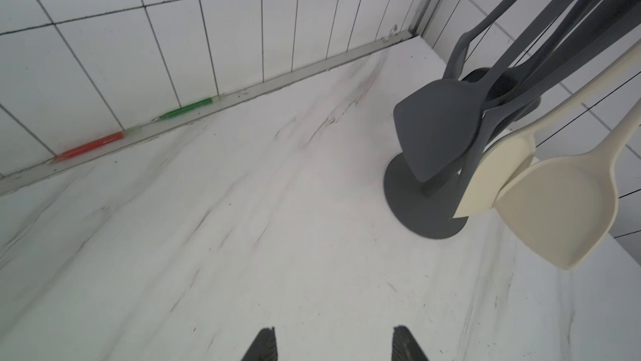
Compared with the fingertips, the spatula seen at x=555, y=204 sits off to the side by 22 cm right.
The z-distance from the camera to the spatula seen at x=555, y=204 is 27 cm.
